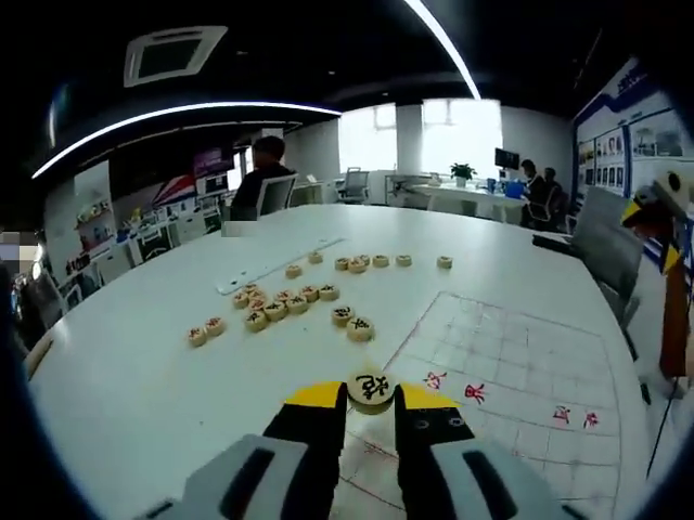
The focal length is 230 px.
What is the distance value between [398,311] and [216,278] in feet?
1.104

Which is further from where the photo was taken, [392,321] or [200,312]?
[200,312]

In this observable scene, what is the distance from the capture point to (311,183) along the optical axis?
388.0 cm

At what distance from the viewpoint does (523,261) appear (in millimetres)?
376

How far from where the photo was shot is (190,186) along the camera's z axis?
12.749 ft

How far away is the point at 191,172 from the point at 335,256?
227.87 inches

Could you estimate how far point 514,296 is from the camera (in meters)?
0.270

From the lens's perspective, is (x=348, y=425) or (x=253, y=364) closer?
(x=348, y=425)

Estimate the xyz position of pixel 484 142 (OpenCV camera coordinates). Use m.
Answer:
(2.343, -2.663, 3.384)

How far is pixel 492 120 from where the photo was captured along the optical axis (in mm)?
3084

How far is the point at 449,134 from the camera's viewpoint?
369.5cm

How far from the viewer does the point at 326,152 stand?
5236mm

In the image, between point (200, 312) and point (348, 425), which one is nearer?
point (348, 425)

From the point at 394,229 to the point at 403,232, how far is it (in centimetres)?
3.8

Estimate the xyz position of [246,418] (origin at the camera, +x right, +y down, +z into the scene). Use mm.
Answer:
(-90, 107, 137)

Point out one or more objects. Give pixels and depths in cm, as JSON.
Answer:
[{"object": "black character", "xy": [372, 388], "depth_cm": 10.9}]

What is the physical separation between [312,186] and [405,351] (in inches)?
160.17

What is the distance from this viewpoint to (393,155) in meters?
4.498
